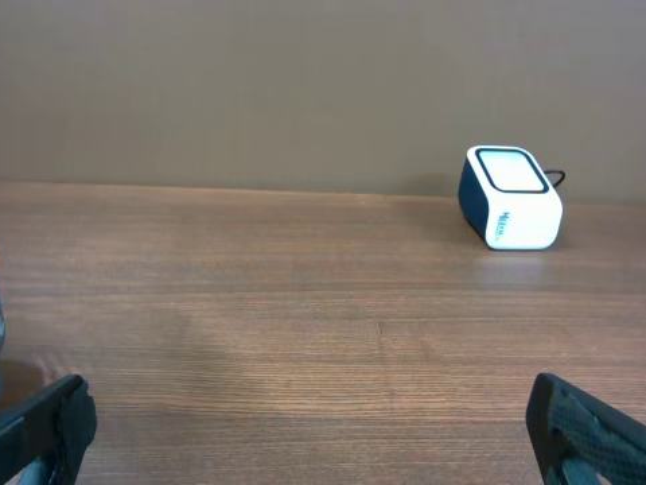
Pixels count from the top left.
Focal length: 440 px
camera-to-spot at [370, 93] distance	582 mm
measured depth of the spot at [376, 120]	600 mm
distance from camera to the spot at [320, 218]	555 mm
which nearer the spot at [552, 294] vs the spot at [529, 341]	The spot at [529, 341]
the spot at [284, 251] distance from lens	484 mm
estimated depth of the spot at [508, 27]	546 mm
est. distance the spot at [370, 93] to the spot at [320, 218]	182 mm
